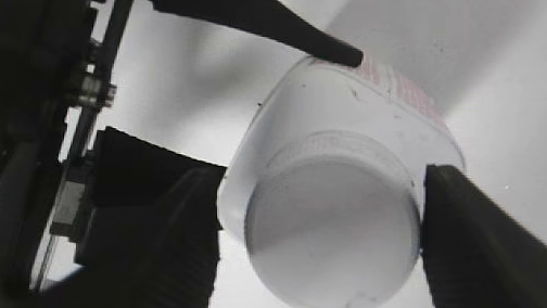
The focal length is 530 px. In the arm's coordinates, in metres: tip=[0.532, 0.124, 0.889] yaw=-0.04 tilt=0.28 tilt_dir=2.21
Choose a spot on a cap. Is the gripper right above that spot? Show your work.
Cap: pixel (332, 238)
Spot straight below the gripper: (320, 207)
Offset right in the image ≈ 0.003 m
Offset up in the image ≈ -0.004 m
Image right, in the arm's axes = (cos(yaw), sin(yaw)) = (cos(-0.04), sin(-0.04)) = (0.999, -0.040)
Image up, in the arm's axes = (-sin(yaw), cos(yaw)) = (0.040, 0.999)
Move = offset right * image right + offset up * image up = 0.003 * (0.999, -0.040) + (-0.004) * (0.040, 0.999) = (0.003, -0.004) m
New position = tip + move = (0.532, 0.124) + (0.003, -0.004) = (0.535, 0.120) m
Distance to move = sqrt(0.003^2 + (-0.004)^2) = 0.005 m
Lined up (within 0.02 m)? 0.005 < 0.02, so yes
